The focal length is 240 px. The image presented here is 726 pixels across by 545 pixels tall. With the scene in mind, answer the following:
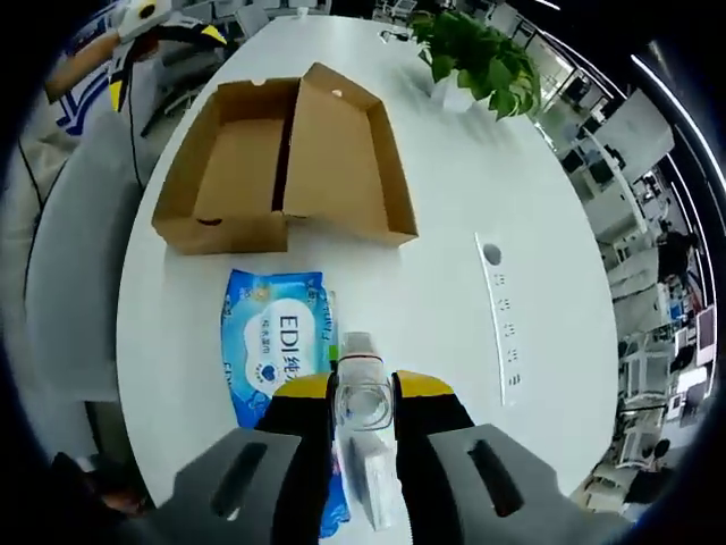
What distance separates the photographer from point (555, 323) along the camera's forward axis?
1.135ft

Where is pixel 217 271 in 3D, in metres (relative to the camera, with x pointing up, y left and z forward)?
(-0.004, 0.184, 0.259)

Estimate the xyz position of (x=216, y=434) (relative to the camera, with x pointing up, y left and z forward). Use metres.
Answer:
(-0.198, 0.177, 0.192)

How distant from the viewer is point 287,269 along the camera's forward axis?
281mm

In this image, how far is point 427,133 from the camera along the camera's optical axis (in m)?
0.44

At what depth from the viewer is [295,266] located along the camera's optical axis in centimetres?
28.4

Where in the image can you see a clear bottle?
(363, 386)

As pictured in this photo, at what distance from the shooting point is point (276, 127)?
35.4 centimetres

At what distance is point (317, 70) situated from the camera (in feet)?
0.96

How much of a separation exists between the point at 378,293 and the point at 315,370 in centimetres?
12.3

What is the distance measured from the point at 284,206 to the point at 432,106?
52.1 cm

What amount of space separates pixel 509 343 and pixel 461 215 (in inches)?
8.85

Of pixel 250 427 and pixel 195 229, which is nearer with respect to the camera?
pixel 250 427

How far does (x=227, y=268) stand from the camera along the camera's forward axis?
0.865 feet

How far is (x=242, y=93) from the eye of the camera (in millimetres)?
293

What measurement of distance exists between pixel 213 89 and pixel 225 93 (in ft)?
0.73

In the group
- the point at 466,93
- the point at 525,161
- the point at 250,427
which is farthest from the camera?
the point at 525,161

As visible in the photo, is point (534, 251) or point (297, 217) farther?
point (534, 251)
